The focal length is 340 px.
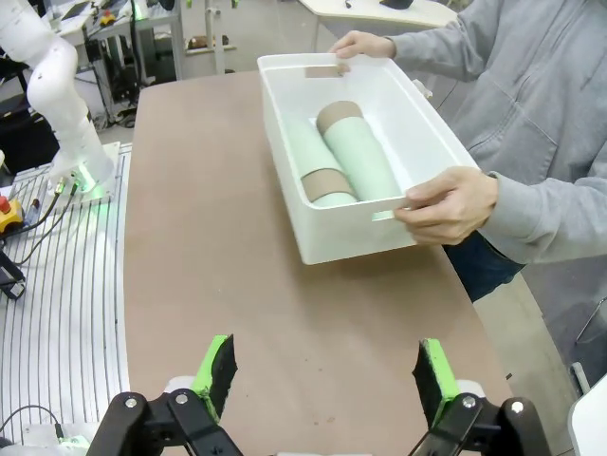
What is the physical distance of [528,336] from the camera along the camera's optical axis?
1482 mm

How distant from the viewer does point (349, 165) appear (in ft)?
1.720

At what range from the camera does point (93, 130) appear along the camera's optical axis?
77.1 cm

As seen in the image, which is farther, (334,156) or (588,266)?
(588,266)

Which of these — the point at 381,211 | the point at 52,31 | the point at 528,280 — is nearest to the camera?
the point at 381,211

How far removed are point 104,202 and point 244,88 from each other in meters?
0.518

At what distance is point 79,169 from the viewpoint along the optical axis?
779mm

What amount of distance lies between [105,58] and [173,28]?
0.558 meters

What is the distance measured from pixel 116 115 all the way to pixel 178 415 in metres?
2.673

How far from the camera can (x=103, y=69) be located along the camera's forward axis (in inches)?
75.06

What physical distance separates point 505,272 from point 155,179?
806 mm

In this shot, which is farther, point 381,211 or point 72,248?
point 72,248

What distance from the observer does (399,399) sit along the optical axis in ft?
1.529

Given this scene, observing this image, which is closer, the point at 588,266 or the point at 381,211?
the point at 381,211

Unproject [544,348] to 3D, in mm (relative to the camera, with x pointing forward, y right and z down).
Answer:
(1442, 1301, 592)

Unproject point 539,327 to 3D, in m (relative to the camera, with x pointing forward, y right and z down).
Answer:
(1.520, 1.302, 0.491)

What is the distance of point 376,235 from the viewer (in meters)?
0.437

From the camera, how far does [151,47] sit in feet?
7.882

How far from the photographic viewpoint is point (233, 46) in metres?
2.997

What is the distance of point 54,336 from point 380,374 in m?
0.685

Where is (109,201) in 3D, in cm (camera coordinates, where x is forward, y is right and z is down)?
(83.4, -53.9, -10.1)

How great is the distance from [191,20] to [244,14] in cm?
75.5

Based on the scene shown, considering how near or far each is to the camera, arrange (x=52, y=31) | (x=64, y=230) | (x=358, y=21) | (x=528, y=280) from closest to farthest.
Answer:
(x=52, y=31) < (x=64, y=230) < (x=358, y=21) < (x=528, y=280)
